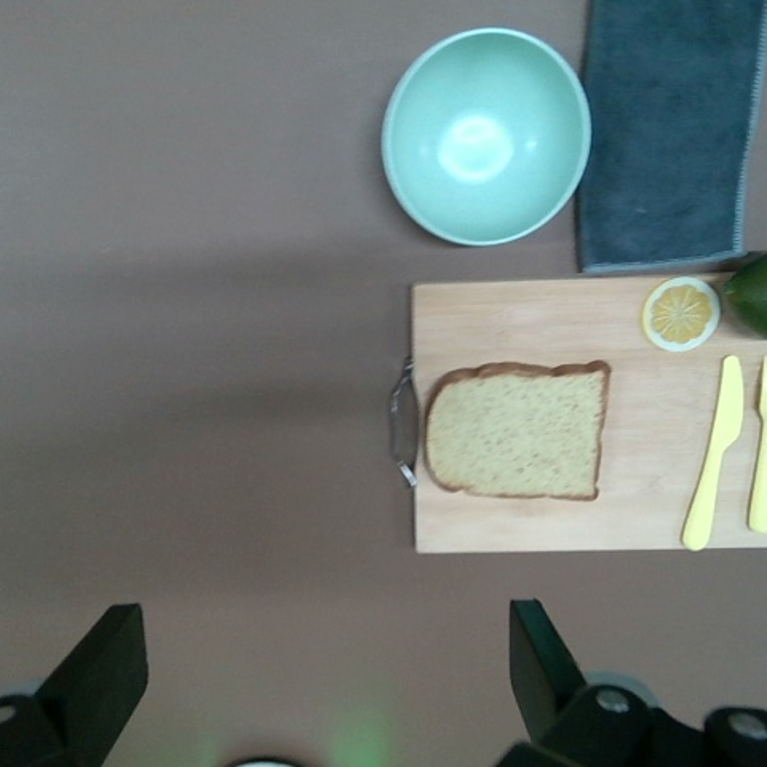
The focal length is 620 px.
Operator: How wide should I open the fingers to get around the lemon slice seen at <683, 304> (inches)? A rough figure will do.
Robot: Maybe 2 inches.
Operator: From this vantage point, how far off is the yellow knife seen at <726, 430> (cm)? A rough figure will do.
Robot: The yellow knife seen at <726, 430> sits about 50 centimetres away.
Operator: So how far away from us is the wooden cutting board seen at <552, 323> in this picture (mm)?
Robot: That's 479 millimetres.
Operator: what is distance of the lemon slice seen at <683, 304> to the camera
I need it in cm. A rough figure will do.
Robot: It's 47 centimetres away.
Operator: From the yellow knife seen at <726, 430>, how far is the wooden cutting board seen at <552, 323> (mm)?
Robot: About 172 millimetres apart.
